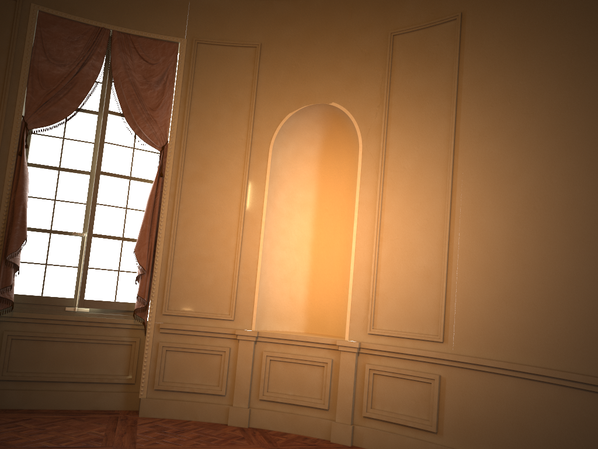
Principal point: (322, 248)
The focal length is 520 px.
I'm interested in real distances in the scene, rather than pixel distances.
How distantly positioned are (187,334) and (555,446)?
328 centimetres

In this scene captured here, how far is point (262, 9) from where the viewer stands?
17.5 ft

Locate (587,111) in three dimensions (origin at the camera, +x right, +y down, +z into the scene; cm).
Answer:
(179, -93, 352)

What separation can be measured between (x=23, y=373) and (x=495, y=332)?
4238mm

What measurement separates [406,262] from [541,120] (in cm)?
154

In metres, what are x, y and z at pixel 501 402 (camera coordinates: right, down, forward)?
(1.30, 1.12, 3.77)

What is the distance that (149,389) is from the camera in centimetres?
494

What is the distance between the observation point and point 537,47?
3916mm

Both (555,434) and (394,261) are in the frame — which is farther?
(394,261)

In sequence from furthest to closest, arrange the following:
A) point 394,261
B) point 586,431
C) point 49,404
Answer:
point 49,404 → point 394,261 → point 586,431

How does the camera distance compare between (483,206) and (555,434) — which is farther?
(483,206)

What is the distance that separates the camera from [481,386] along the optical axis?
3.91 meters

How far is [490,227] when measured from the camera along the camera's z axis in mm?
4024

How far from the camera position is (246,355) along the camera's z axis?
193 inches

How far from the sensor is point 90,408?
4.99 metres

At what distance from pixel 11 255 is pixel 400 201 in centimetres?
344

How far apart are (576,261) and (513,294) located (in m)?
0.53

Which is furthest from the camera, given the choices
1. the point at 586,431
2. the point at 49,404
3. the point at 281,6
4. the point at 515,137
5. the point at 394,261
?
the point at 281,6

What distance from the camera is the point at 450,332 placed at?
13.6 ft

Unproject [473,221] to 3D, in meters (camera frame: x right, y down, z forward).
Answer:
(1.20, -0.21, 4.14)

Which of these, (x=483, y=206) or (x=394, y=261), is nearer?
(x=483, y=206)

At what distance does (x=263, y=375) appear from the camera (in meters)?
4.87

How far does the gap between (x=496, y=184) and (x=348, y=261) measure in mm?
1663
